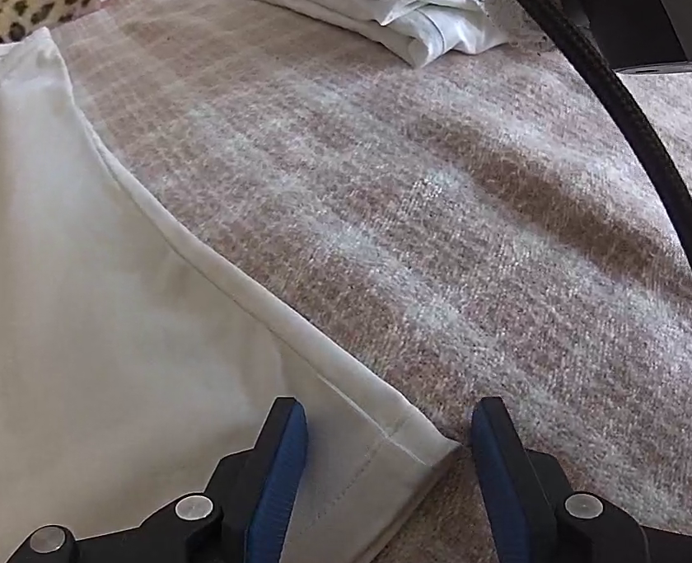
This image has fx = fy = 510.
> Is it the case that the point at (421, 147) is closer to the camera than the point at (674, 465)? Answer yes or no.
no
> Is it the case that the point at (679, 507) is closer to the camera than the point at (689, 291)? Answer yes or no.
yes
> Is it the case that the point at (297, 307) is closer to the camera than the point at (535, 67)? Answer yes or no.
yes
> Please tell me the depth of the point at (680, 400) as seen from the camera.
11.3 cm
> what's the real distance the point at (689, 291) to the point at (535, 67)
13.7 cm
